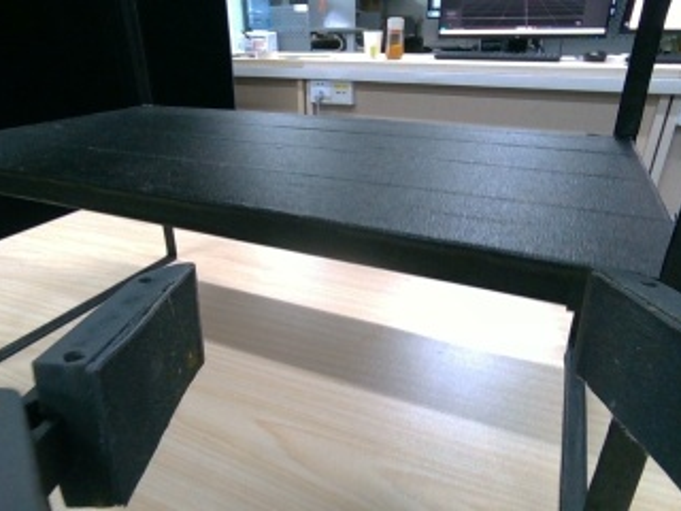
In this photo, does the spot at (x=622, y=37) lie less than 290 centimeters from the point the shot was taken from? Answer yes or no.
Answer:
yes
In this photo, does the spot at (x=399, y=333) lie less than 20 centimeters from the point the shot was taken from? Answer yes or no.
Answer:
no
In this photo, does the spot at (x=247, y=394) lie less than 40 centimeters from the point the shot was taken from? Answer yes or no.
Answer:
yes
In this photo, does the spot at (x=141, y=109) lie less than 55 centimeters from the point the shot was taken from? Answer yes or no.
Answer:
yes
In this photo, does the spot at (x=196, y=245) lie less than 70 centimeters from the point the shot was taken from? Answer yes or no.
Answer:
yes
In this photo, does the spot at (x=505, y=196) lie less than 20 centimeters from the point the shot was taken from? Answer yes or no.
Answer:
yes
